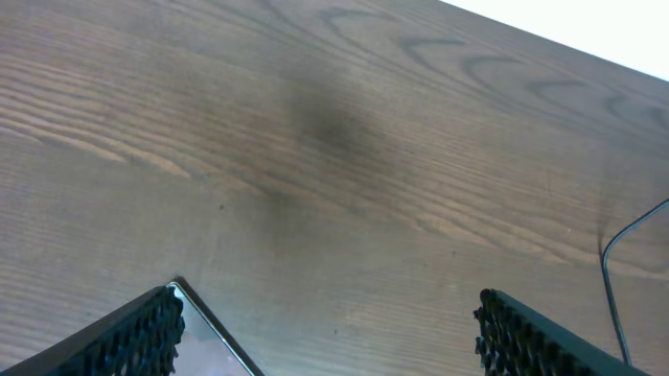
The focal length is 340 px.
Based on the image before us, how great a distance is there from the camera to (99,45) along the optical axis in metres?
0.354

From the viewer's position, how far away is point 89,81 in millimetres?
341

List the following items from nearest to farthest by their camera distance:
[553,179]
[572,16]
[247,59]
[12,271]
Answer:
[12,271]
[247,59]
[553,179]
[572,16]

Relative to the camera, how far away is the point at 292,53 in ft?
1.335

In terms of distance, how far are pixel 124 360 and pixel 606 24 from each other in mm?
664

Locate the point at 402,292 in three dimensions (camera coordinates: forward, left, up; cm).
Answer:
(35.0, -6.7, -10.8)

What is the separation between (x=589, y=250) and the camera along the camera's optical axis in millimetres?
422

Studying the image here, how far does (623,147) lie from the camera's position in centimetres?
49.2

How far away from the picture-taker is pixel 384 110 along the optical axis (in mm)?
413

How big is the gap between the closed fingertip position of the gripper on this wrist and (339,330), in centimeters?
25.0

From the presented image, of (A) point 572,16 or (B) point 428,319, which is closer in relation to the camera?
(B) point 428,319

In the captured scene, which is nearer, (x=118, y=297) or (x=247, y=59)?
(x=118, y=297)

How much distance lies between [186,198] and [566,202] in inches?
17.92

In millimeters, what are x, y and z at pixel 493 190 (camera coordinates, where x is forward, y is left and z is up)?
(415, -192, -2)

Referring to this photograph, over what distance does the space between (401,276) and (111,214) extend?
0.286 m

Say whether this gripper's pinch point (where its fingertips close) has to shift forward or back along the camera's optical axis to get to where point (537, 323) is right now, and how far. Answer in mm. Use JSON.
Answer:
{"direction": "back", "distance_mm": 23}

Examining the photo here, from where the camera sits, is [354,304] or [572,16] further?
[572,16]

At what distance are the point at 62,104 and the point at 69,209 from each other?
0.107 meters

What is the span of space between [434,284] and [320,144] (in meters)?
0.195

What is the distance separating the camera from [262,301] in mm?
316

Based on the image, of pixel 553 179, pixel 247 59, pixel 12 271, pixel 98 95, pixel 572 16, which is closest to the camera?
pixel 12 271

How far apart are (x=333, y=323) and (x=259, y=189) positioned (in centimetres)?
15.1

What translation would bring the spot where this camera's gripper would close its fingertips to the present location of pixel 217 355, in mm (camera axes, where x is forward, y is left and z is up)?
(199, 103, -112)

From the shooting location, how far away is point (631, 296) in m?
0.415

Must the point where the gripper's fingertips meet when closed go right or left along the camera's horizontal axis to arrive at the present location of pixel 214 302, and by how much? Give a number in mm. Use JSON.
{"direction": "left", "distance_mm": 110}

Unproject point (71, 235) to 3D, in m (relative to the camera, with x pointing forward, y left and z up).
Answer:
(0.296, 0.234, -0.041)

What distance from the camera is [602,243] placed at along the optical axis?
0.429 meters
